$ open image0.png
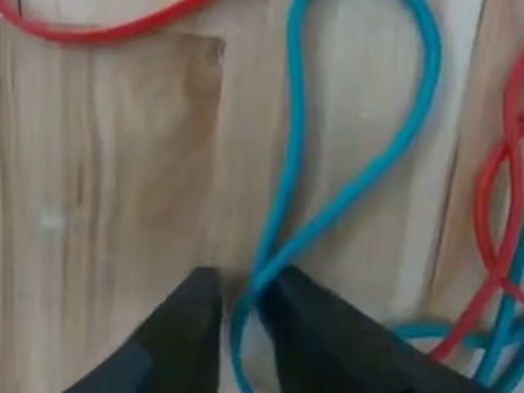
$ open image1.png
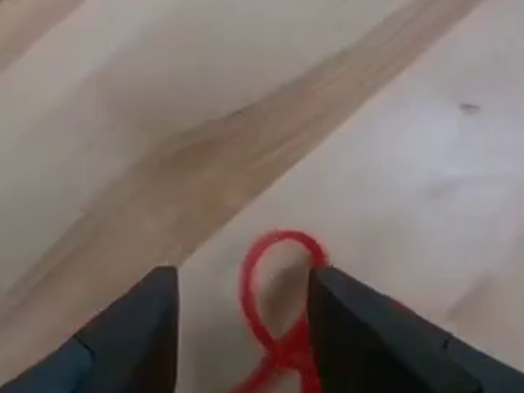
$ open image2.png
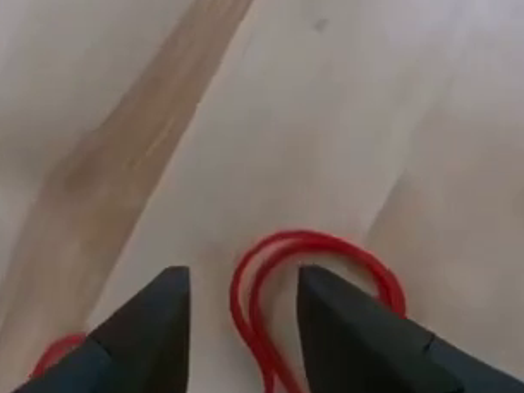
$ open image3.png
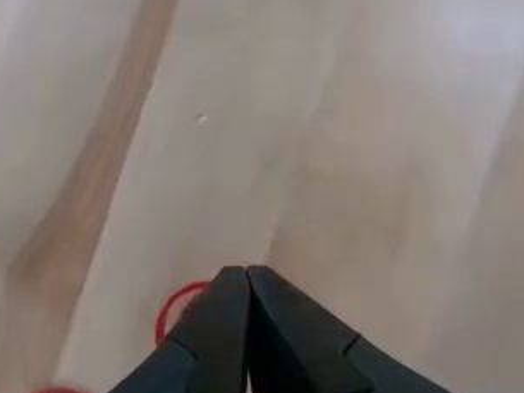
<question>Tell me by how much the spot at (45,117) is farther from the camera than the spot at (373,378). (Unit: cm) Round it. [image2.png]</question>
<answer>4</answer>
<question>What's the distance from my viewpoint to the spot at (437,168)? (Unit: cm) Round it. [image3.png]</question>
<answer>14</answer>
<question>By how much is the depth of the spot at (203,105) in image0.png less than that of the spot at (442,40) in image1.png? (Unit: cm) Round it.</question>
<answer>3</answer>
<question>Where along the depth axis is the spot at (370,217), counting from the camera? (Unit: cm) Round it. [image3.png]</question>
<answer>14</answer>
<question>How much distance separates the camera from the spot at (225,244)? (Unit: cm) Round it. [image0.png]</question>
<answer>10</answer>
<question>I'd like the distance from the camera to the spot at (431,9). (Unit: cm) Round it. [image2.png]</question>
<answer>12</answer>
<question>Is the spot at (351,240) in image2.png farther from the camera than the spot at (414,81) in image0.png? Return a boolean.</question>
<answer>true</answer>
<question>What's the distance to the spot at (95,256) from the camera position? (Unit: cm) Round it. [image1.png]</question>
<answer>11</answer>
